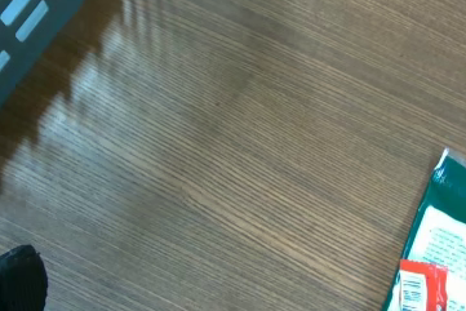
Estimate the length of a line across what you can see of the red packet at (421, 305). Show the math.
Actual span ≈ 3.0 cm
Edges: (400, 305), (445, 307)
Apparent span = √((445 - 400)² + (307 - 305)²) = 45 px
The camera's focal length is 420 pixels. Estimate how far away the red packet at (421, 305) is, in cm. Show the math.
Depth = focal length × actual span / apparent span = 420 × 3.0 / 45 = 28.0 cm
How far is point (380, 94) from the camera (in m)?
0.31
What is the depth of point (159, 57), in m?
0.30
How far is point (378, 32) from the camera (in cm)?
32.7
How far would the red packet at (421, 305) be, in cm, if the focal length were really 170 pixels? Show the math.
Depth = focal length × actual span / apparent span = 170 × 3.0 / 45 = 11.3 cm
